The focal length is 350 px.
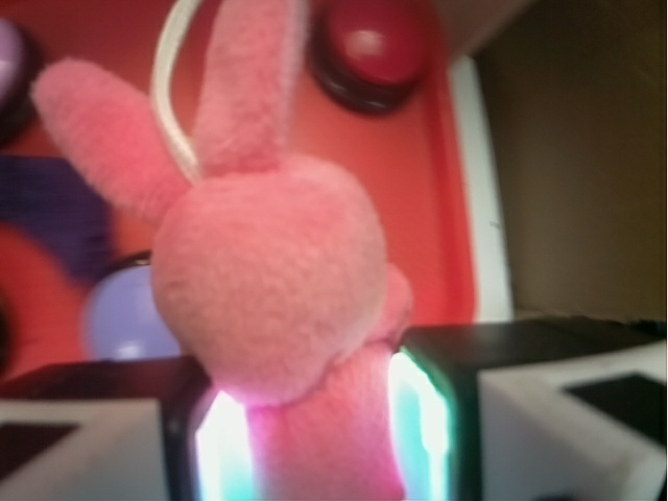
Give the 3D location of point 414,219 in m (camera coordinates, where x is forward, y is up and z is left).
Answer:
(0.251, 0.026, -0.071)

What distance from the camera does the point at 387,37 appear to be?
214 mm

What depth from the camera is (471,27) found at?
0.22m

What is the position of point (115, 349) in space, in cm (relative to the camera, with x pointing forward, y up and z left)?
(17.6, -4.9, 10.7)

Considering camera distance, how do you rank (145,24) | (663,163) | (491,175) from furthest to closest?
(491,175) → (145,24) → (663,163)

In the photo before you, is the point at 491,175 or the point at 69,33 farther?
the point at 491,175

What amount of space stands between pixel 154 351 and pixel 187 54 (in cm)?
18.1

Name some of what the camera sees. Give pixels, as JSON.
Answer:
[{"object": "thin pale loop string", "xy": [163, 92]}]

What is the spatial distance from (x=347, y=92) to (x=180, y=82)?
0.355 ft

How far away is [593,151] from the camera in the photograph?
0.659 feet

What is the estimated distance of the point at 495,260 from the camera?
0.27 m

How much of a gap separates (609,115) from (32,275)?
357mm

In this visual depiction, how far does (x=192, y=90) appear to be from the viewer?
8.36 inches

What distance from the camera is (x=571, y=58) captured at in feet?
0.64

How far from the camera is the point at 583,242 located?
0.720 feet

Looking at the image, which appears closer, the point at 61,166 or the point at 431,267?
the point at 61,166

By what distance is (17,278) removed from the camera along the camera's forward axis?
7.59 inches

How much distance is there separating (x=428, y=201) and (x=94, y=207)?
0.723 feet
